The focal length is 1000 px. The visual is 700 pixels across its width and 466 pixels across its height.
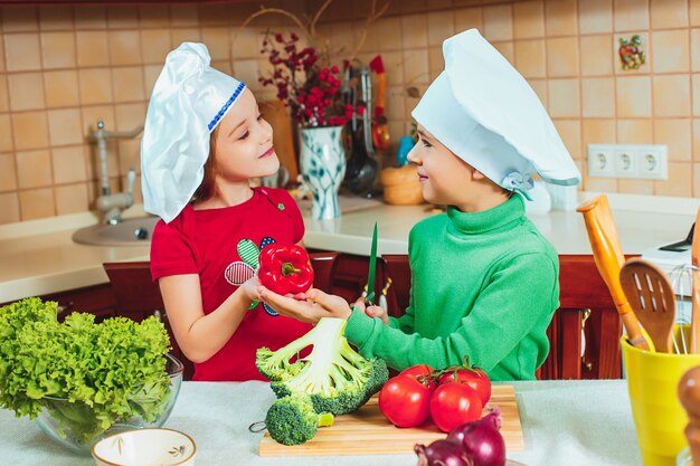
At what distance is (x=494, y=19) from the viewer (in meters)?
2.94

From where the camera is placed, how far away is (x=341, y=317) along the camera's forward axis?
1.42 meters

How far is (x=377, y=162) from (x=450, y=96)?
1709 millimetres

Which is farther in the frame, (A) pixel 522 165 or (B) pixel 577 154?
(B) pixel 577 154

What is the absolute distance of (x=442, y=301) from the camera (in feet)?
5.21

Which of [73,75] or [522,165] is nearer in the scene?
[522,165]

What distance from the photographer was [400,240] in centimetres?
245

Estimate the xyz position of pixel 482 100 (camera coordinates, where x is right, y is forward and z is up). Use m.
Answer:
(0.19, 1.43, 0.19)

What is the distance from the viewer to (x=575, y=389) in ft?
4.32

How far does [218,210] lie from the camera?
72.2 inches

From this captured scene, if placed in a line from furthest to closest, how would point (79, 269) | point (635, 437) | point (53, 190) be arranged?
1. point (53, 190)
2. point (79, 269)
3. point (635, 437)

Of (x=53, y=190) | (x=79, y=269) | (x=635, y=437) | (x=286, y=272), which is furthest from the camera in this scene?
(x=53, y=190)

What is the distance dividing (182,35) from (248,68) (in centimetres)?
26

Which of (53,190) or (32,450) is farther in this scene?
(53,190)

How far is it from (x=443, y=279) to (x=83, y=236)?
1.59 metres

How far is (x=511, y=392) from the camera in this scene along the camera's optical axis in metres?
1.29

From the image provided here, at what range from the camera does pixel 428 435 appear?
3.87 ft

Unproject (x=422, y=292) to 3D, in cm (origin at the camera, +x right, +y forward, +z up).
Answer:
(12, 163, -10)

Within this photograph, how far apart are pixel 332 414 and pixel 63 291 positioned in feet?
4.55

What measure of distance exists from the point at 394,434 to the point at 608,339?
71 cm

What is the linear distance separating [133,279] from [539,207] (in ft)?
4.06

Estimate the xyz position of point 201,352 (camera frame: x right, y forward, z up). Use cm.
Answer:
(-25, 169, -20)

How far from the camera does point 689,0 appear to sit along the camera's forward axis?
8.27ft
